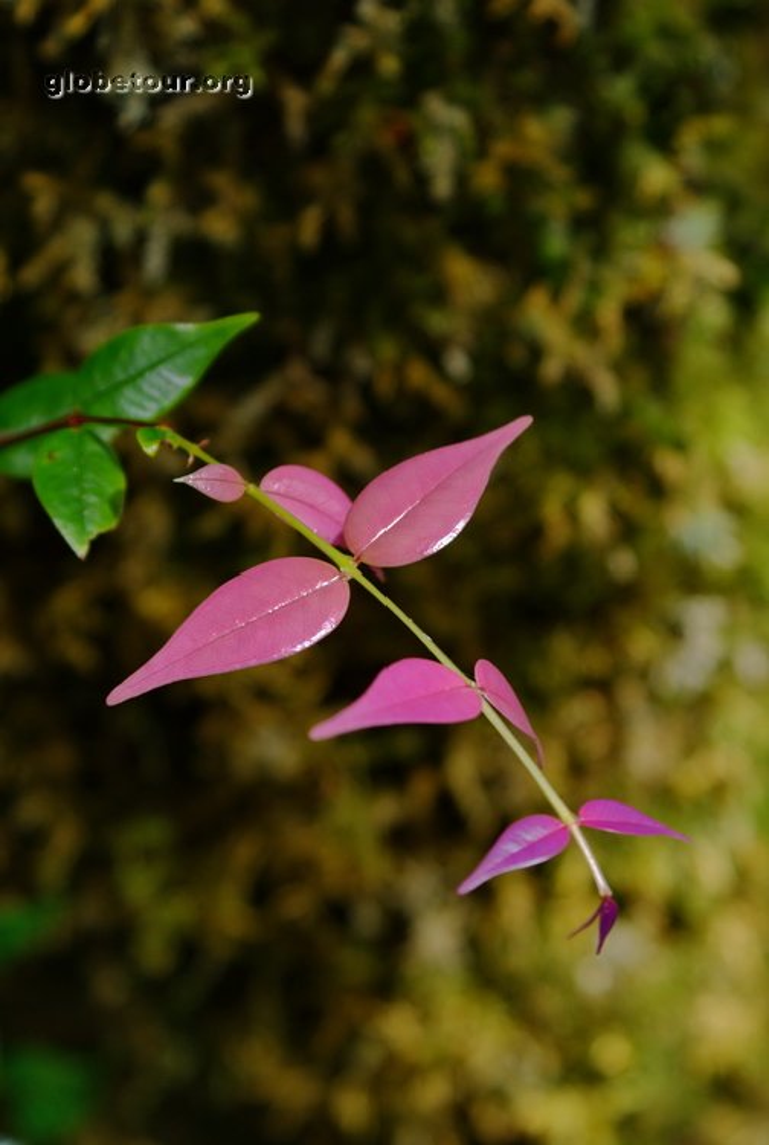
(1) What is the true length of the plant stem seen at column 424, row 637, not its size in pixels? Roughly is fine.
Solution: 10 cm.
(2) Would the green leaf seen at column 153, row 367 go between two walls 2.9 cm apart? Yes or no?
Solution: Yes.
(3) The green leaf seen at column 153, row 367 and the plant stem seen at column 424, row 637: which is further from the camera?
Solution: The green leaf.
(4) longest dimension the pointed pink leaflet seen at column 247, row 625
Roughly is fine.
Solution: 4 cm.
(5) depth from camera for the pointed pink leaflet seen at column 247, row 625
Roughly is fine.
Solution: 23 cm.
